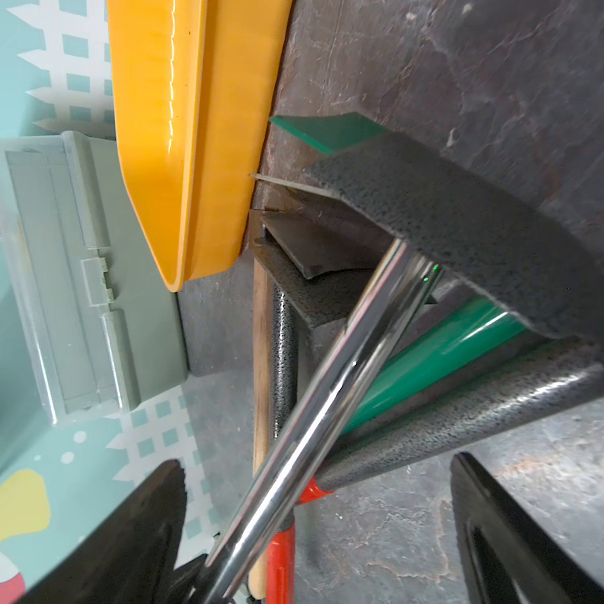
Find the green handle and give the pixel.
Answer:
(441, 339)
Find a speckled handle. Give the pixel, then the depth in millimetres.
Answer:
(441, 418), 154 millimetres
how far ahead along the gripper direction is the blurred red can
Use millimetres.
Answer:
The camera can't see the blurred red can from here.
